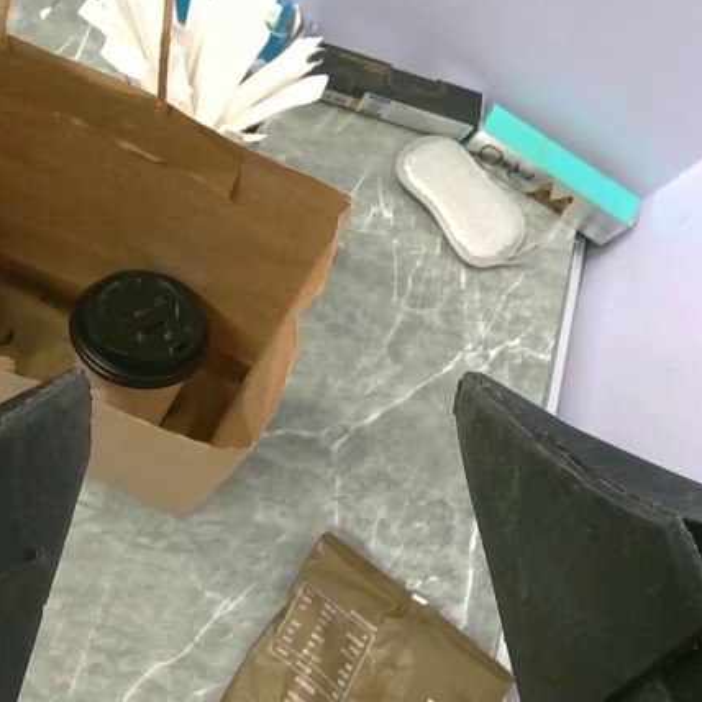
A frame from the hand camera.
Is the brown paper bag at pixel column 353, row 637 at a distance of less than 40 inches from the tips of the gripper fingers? Yes.
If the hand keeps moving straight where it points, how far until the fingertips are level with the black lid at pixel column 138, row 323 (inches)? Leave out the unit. 7
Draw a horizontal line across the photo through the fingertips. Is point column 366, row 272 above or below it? Above.
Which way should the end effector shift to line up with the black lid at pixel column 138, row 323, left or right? left
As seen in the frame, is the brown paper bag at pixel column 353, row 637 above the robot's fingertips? No.
